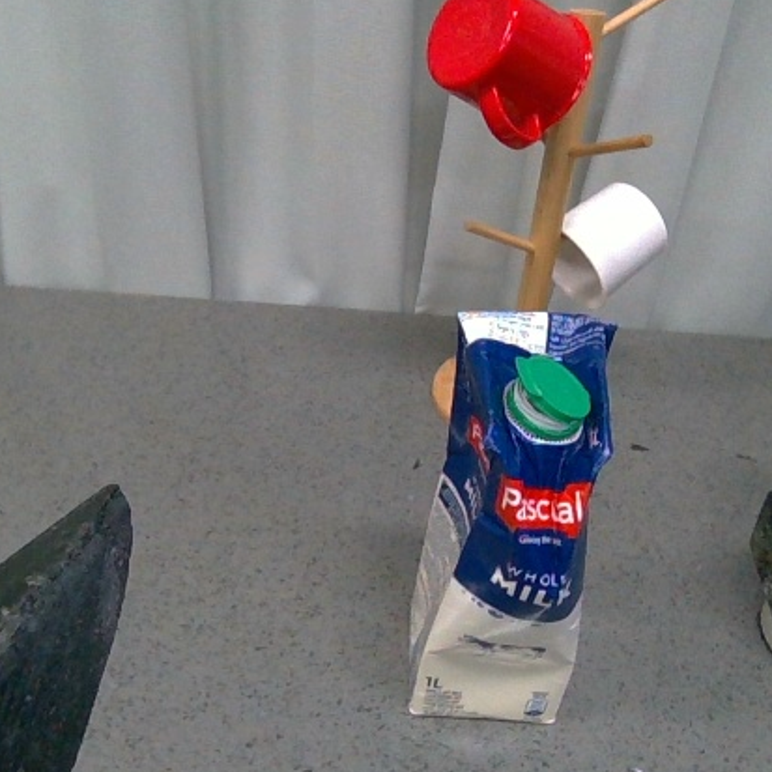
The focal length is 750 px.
Seen from the camera, the red cup located at (507, 53) lies at a depth of 393 millimeters.
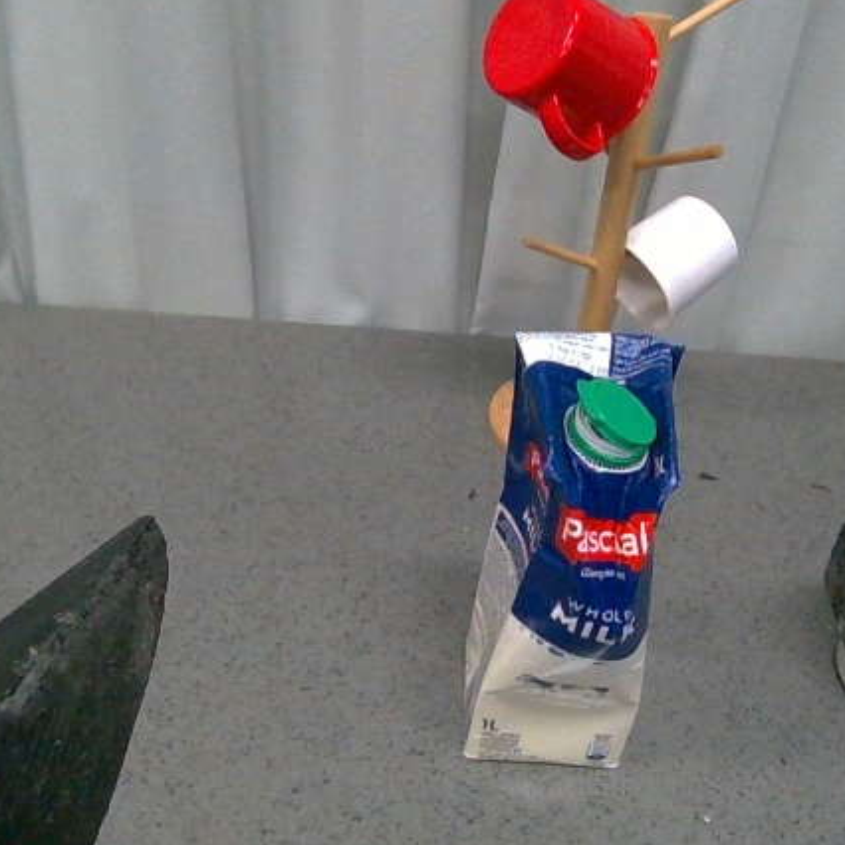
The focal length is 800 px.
Seen from the camera, the red cup located at (574, 62) lies at a depth of 395 millimeters.
